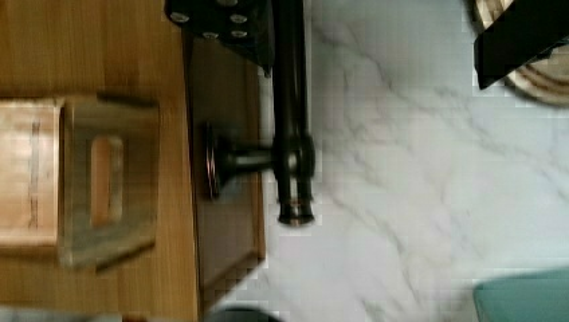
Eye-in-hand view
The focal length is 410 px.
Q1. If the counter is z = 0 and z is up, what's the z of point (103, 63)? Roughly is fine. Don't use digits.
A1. thirteen centimetres

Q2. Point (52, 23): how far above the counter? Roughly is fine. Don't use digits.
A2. thirteen centimetres

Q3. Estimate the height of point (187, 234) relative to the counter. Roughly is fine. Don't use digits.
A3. twelve centimetres

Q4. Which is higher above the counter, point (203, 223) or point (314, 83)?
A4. point (203, 223)

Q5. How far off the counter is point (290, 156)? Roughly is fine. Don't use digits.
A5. nine centimetres

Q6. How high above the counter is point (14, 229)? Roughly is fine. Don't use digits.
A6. seventeen centimetres

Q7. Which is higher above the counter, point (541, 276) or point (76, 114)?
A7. point (76, 114)

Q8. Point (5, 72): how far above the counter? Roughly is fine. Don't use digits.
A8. thirteen centimetres

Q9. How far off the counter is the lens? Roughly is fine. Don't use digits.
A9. thirty-three centimetres

